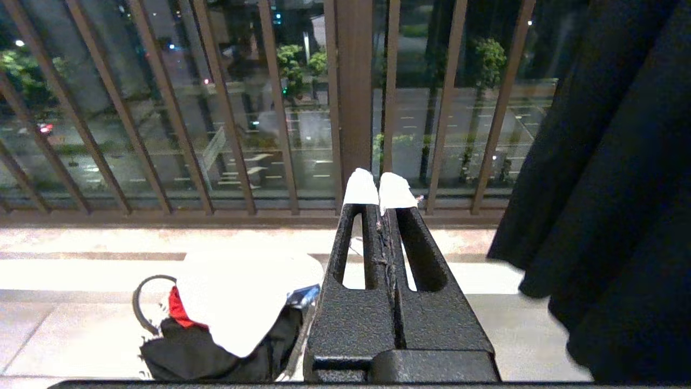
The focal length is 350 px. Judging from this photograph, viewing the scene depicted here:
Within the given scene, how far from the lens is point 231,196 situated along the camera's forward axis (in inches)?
40.64

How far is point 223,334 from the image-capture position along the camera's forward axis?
701mm

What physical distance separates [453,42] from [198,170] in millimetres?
697

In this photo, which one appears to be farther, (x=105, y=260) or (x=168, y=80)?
(x=105, y=260)

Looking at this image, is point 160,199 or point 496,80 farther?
point 160,199

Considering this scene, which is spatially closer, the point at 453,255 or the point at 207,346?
the point at 207,346

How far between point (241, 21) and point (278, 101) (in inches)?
7.01

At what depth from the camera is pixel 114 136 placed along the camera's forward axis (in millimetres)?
896

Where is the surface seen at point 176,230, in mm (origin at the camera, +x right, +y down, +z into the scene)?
(-517, 110, 1064)

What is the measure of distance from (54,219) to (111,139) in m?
0.40

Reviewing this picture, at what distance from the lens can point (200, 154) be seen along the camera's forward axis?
0.93 metres

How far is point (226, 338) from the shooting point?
0.70 metres

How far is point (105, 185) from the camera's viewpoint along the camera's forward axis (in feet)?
3.32

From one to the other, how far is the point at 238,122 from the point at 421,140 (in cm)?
45.1

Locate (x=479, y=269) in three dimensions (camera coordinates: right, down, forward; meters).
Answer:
(0.394, 0.223, 1.049)

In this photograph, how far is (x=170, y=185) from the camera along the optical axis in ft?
3.30

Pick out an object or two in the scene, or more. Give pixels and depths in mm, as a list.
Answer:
- garment [237,292]: 722 mm

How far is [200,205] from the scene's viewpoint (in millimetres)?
1054
